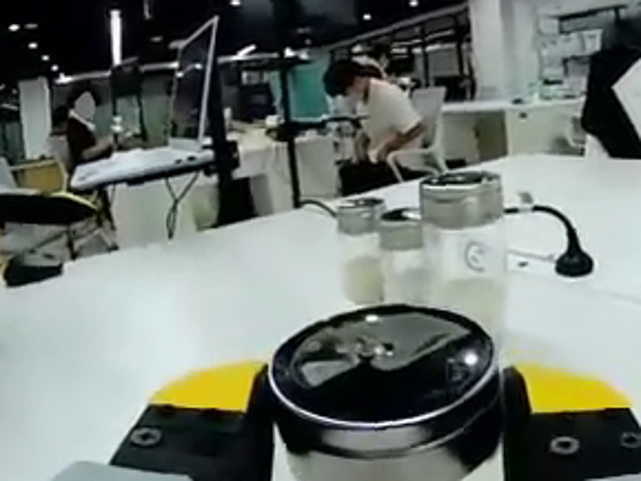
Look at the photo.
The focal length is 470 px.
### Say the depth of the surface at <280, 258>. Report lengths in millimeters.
589

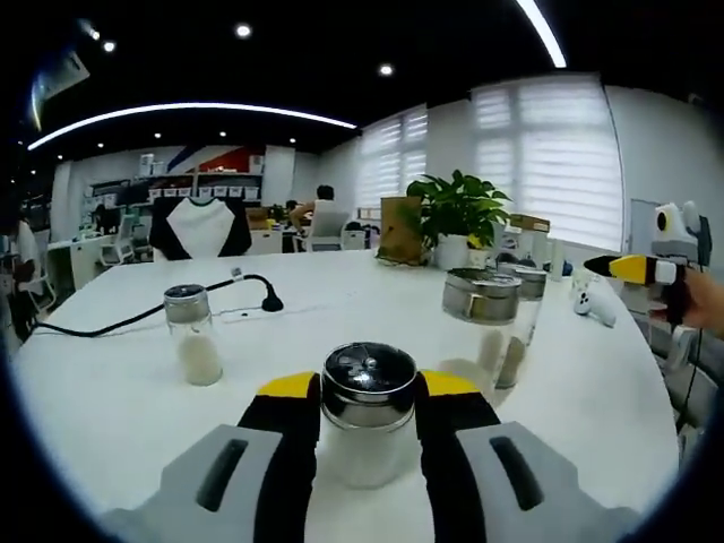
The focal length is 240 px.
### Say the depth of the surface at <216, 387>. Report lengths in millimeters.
168

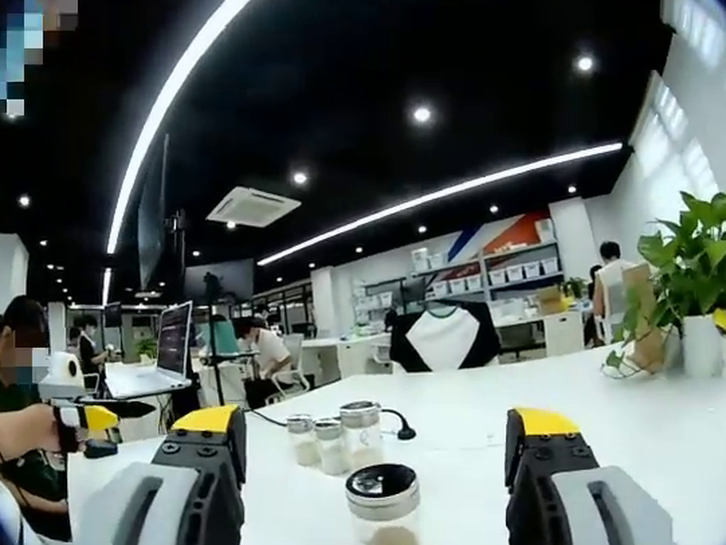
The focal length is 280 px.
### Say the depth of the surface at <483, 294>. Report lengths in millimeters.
4691

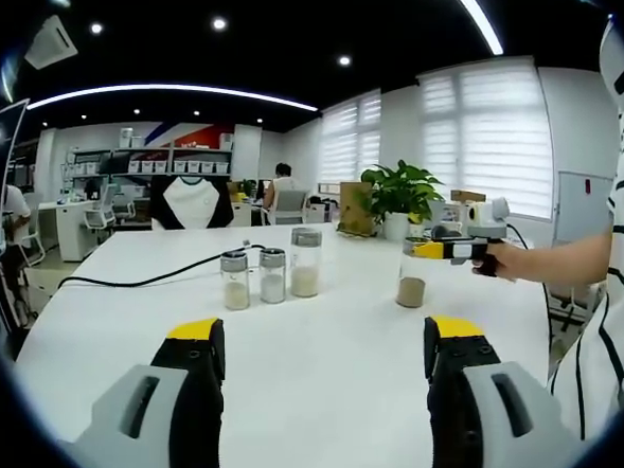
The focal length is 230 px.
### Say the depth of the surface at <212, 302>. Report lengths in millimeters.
348

